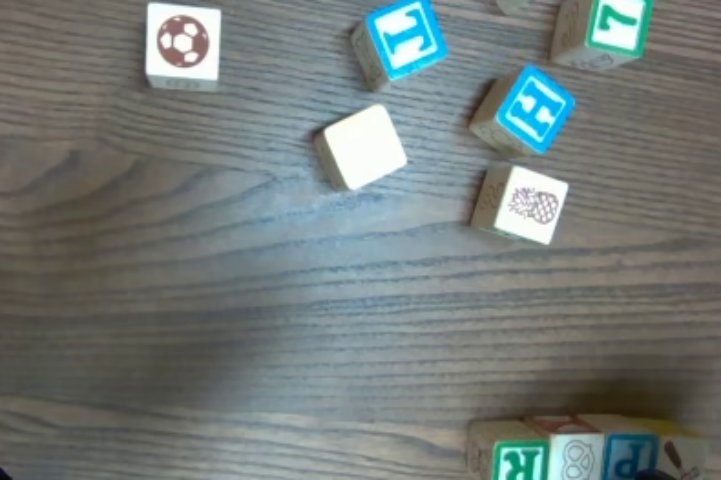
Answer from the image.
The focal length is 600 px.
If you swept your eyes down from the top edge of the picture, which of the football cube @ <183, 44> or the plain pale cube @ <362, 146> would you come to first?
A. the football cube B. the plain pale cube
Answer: A.
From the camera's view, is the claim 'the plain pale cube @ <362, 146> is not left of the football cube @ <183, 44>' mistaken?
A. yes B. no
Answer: B.
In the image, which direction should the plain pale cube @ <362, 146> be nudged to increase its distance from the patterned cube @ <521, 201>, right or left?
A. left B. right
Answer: A.
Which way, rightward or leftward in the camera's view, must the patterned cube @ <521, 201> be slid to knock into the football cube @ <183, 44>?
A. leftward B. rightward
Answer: A.
